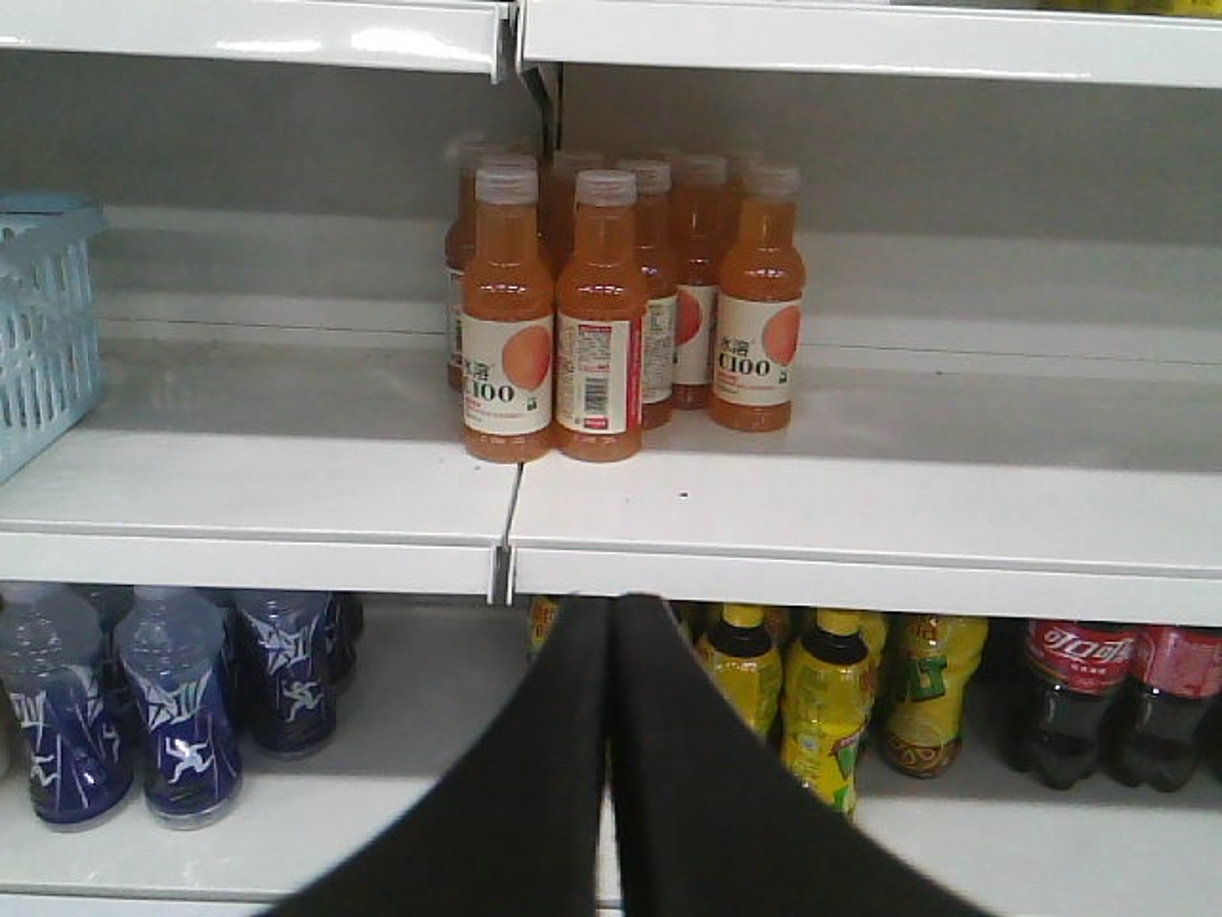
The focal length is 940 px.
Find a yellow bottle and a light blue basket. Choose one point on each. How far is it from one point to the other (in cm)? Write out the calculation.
Yellow bottle: pixel (829, 698), depth ~ 68.2 cm
Light blue basket: pixel (48, 329), depth ~ 63.2 cm
Offset across the image ~ 59.0 cm
Depth offset = 68.2 - 63.2 = 5.0 cm
Straight-line distance = sqrt(offset across the image**2 + depth offset**2) = sqrt(59.0**2 + 5.0**2) = 59.2 cm
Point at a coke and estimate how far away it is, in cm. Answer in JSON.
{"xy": [1075, 669], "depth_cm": 75.3}
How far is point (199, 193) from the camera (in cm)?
82.6
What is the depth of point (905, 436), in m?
0.735
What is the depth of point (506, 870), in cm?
6.2
